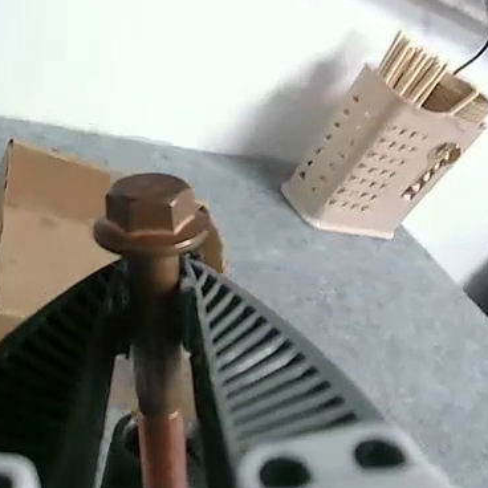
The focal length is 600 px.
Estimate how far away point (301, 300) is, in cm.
50.7
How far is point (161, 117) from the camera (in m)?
0.59
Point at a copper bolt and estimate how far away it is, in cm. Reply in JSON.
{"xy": [154, 222], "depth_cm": 10.9}
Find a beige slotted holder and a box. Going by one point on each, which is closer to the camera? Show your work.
Beige slotted holder: at (381, 141), depth ~ 57.2 cm
Box: at (39, 248), depth ~ 40.4 cm
Comparison: 40.4 < 57.2
Answer: box
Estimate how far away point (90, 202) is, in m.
0.44
